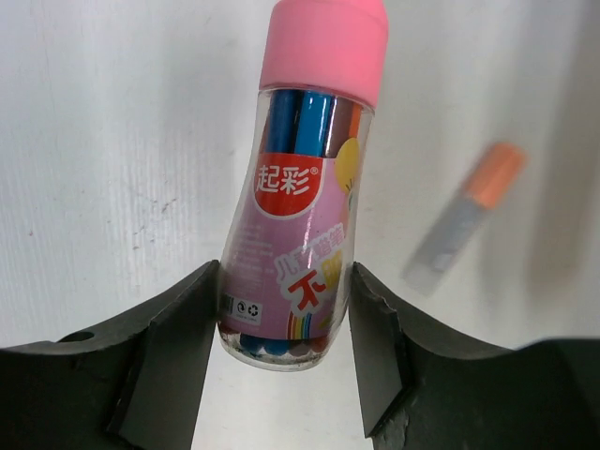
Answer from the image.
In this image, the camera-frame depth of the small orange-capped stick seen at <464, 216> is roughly 27.1 cm.
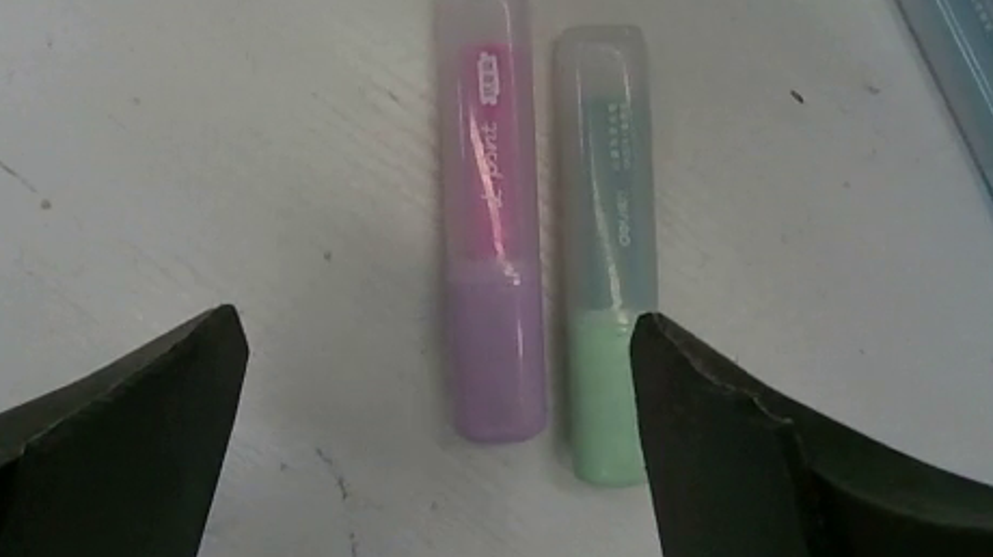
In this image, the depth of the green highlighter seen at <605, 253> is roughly 21.8 cm.
